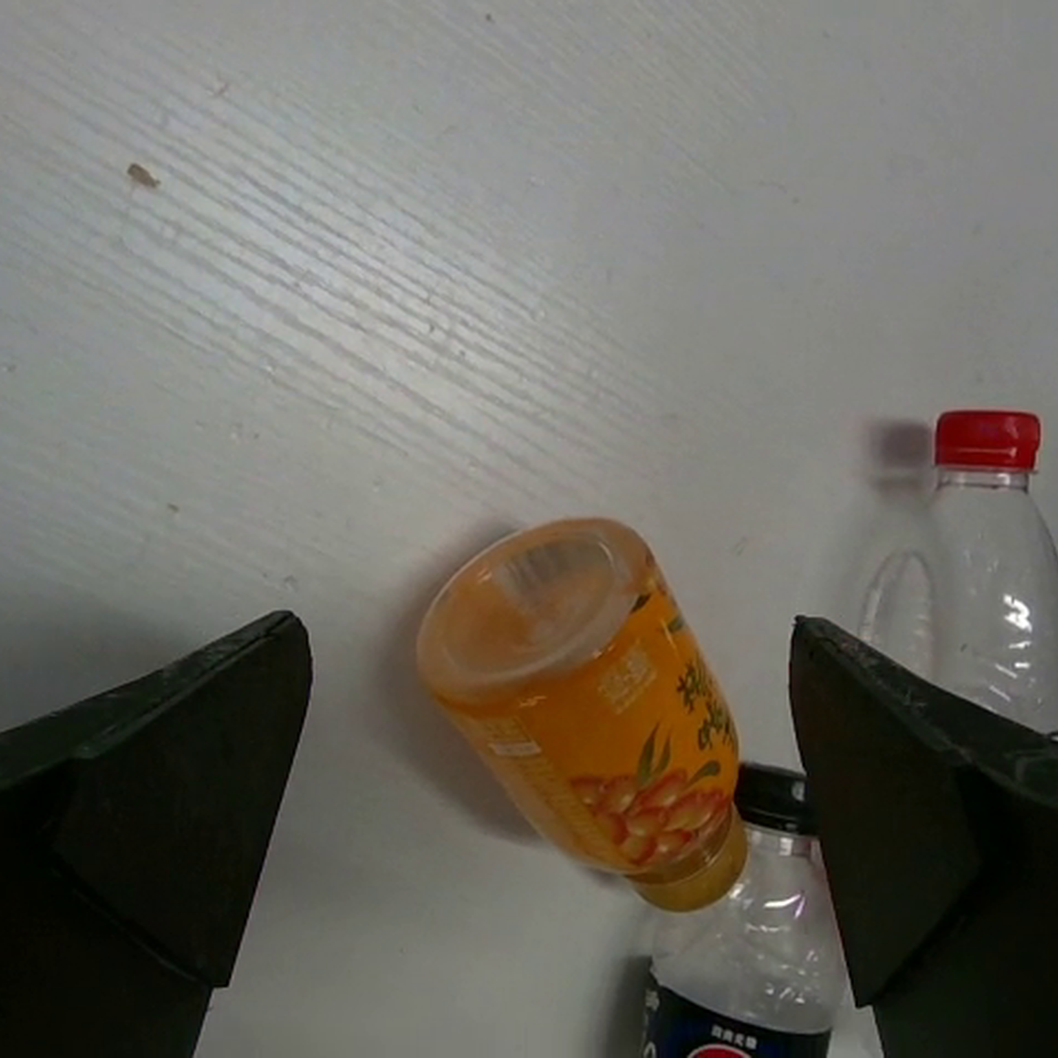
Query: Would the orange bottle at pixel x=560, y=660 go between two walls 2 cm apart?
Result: No
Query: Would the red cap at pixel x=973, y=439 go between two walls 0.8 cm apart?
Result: No
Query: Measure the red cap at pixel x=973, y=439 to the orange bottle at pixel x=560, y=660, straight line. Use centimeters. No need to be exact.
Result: The direct distance between the red cap at pixel x=973, y=439 and the orange bottle at pixel x=560, y=660 works out to 17 cm.
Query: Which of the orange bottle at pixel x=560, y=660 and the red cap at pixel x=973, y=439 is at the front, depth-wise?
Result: Of the orange bottle at pixel x=560, y=660 and the red cap at pixel x=973, y=439, nearest the camera position is the orange bottle.
